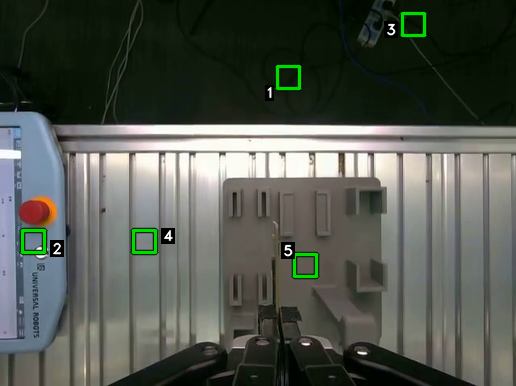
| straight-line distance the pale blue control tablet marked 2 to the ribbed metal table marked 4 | 0.130 m |
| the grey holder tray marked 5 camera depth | 0.418 m |
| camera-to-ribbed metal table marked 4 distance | 0.422 m |
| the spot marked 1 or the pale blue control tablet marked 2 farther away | the spot marked 1 |
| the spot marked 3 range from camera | 1.275 m |
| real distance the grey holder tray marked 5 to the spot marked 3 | 1.298 m |
